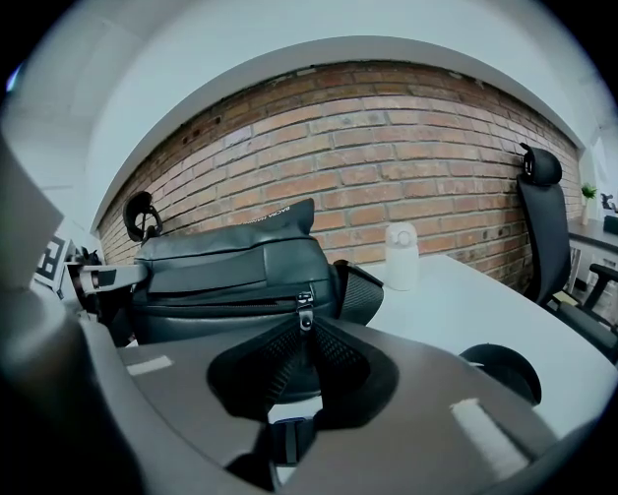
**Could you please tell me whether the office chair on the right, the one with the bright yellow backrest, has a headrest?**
The chair on the right does have a headrest, but its backrest is black rather than bright yellow.

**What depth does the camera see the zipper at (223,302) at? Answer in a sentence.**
The zipper at (223,302) has a depth from the camera of 0.123 m.

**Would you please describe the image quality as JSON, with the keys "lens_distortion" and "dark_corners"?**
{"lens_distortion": "strong fisheye curvature", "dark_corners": true}

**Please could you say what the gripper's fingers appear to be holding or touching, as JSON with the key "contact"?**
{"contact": "the zipper pull on the black bag"}

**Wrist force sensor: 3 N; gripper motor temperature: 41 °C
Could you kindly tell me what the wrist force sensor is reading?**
The wrist force sensor is reading 3 N.

